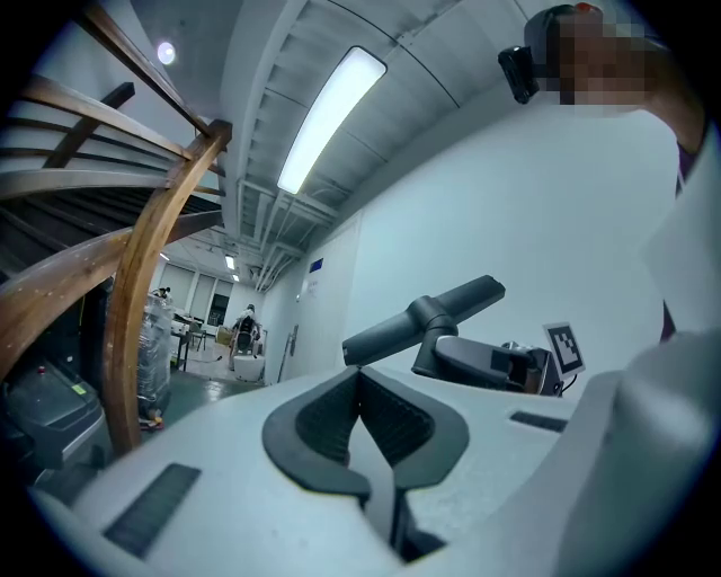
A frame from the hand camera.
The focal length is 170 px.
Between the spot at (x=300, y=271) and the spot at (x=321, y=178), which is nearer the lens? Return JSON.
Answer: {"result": "spot at (x=321, y=178)"}
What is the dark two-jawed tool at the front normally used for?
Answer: Gripping and holding objects
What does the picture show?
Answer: A fisheye view from a gripper with dark jaws over a white surface, with a wooden frame on the left, a white wall on the right and a long room behind.
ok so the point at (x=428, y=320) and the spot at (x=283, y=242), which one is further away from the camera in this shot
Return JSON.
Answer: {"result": "spot at (x=283, y=242)"}
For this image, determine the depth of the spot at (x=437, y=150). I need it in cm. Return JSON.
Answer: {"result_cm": 81.5}
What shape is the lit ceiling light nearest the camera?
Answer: A long rectangle with rounded corners
